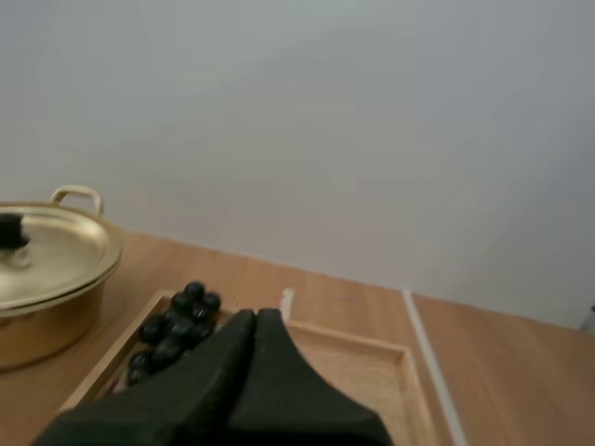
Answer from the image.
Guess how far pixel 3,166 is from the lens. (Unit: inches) Somewhere near 19.1in.
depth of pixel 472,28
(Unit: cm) It's roughly 38.1cm from the lens.
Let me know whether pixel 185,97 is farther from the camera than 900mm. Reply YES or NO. NO
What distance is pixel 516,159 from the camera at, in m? Roughly 0.431m.
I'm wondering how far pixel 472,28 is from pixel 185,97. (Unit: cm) approx 33.1cm
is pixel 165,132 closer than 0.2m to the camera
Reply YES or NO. NO
